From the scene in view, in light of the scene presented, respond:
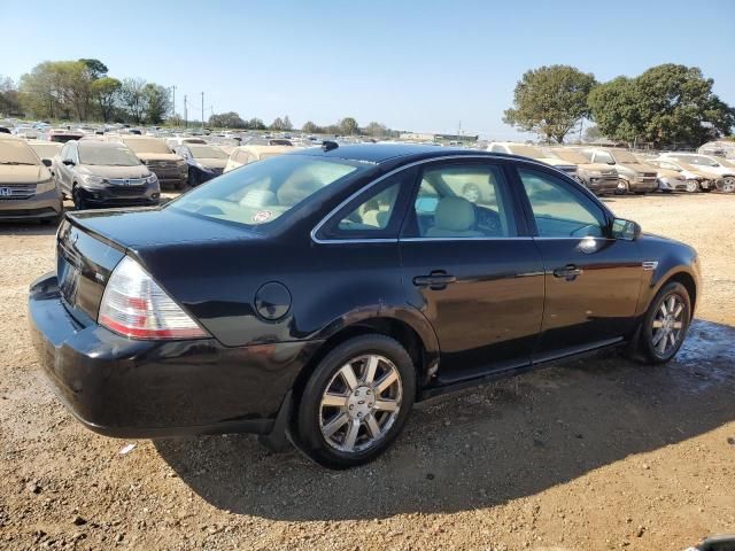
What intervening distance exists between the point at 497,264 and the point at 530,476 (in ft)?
3.95

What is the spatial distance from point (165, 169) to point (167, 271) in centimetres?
1523

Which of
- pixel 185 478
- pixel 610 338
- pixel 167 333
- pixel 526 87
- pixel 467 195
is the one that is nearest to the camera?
pixel 167 333

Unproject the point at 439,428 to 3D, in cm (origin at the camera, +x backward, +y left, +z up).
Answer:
(-363, -44, -95)

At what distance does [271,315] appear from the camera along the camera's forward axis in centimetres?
267

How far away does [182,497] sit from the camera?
2.85 metres

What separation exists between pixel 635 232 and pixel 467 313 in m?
1.81

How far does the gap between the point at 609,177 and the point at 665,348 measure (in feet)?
57.0

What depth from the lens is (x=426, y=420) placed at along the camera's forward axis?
12.2ft

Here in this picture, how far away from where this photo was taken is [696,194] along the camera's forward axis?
2409cm

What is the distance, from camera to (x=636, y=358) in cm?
482

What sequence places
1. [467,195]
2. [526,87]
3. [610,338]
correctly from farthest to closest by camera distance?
[526,87] → [610,338] → [467,195]

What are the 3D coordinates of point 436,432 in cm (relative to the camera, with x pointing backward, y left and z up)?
(-358, -42, -96)

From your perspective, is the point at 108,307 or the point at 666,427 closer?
the point at 108,307

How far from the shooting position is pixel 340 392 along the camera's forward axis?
119 inches

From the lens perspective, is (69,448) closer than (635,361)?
Yes

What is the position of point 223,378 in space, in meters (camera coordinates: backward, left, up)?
(-2.60, 0.64, -0.46)

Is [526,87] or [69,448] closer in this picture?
[69,448]

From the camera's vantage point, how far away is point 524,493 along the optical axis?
9.98 ft

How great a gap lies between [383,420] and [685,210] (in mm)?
16899

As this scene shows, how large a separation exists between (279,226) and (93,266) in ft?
2.91

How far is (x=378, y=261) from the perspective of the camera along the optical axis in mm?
3029

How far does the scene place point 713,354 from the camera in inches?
209
